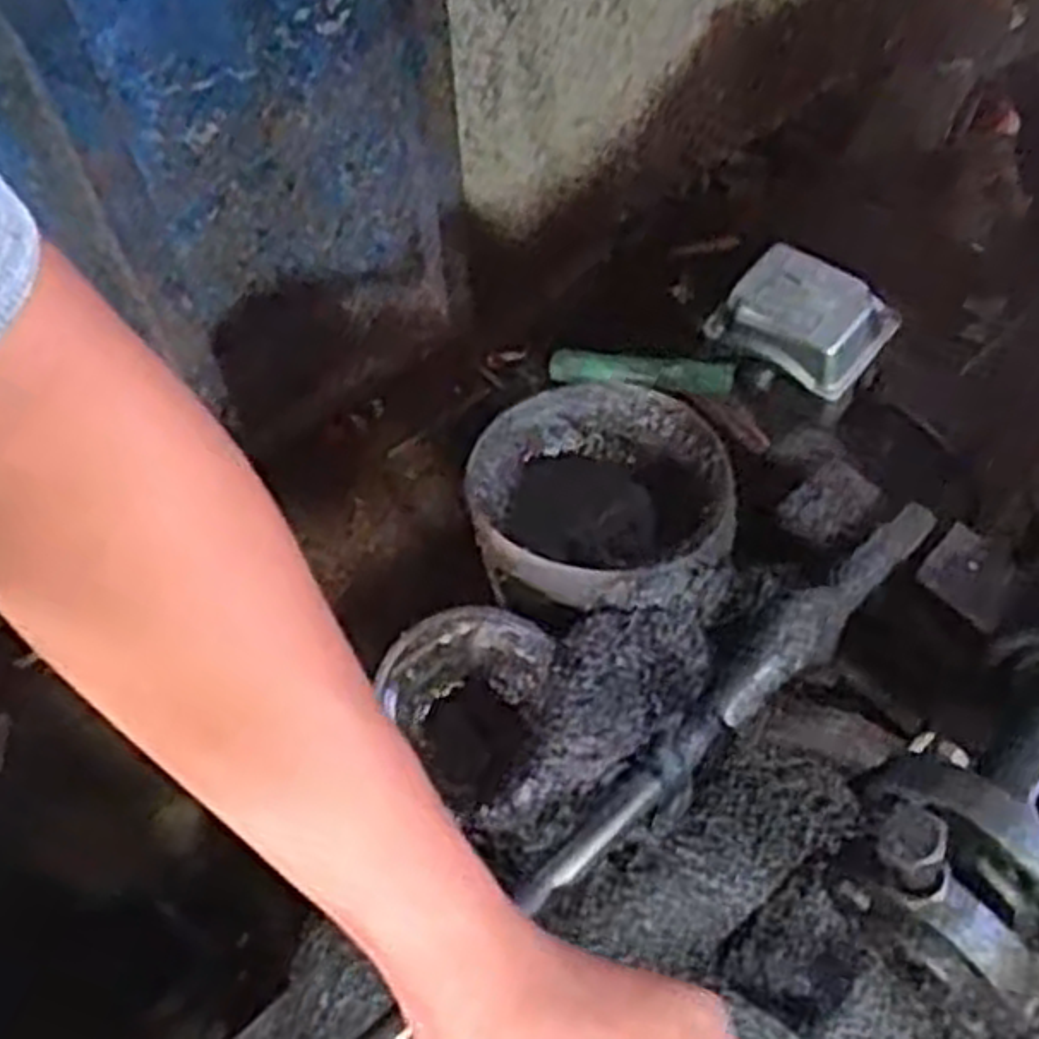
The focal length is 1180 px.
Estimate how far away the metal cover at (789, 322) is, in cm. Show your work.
Endpoints: (733, 287), (875, 359)
Actual size ≈ 8.5 cm
Size in the image = √((875 − 733)² + (359 − 287)²) = 159 px
Distance = focal length × actual size ÷ size in the image = 1180 × 8.5 ÷ 159 = 63.1 cm
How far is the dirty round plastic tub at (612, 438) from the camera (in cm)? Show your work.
Endpoints: (463, 497), (737, 497)
Actual size ≈ 13.0 cm
Size in the image = 737 − 463 = 274 px
Distance = focal length × actual size ÷ size in the image = 1180 × 13.0 ÷ 274 = 56.0 cm
